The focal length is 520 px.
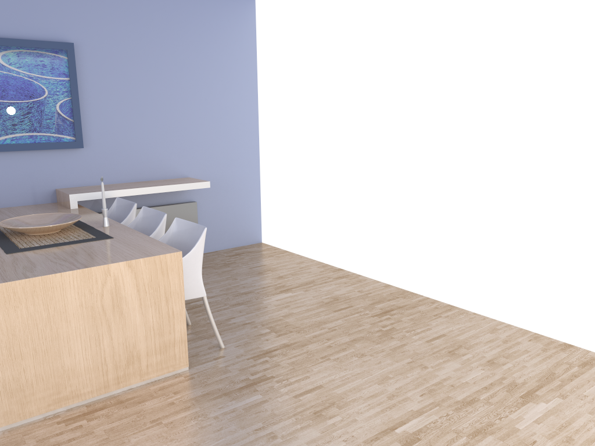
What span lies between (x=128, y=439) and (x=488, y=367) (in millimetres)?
1999

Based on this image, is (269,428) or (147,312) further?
(147,312)

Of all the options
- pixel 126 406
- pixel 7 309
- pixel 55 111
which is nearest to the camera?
pixel 7 309

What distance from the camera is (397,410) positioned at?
2.57 meters

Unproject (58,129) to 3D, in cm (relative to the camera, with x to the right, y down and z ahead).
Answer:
(-208, -81, 448)

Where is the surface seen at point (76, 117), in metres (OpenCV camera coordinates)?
(-1.95, -0.94, 4.55)

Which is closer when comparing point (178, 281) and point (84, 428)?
point (84, 428)

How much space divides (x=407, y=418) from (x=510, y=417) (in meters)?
0.50

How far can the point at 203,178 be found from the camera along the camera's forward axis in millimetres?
5475

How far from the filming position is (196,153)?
5.38 meters

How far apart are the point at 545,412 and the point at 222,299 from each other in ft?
8.14

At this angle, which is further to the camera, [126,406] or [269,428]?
[126,406]

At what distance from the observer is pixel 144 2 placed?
4.82 m

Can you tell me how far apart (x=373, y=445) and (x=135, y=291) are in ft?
4.68

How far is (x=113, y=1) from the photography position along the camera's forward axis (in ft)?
15.3

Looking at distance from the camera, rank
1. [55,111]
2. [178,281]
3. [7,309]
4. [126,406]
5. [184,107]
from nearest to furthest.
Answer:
[7,309] → [126,406] → [178,281] → [55,111] → [184,107]

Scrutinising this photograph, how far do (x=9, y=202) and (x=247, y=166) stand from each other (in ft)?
7.88

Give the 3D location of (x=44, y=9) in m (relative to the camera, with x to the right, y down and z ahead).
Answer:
(-2.13, -1.80, 4.34)

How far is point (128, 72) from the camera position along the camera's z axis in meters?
4.84

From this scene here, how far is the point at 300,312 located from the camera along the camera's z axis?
388 cm

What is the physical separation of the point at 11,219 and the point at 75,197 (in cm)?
85

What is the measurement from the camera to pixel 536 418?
2495 millimetres

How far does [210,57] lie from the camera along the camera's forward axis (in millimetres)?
5316
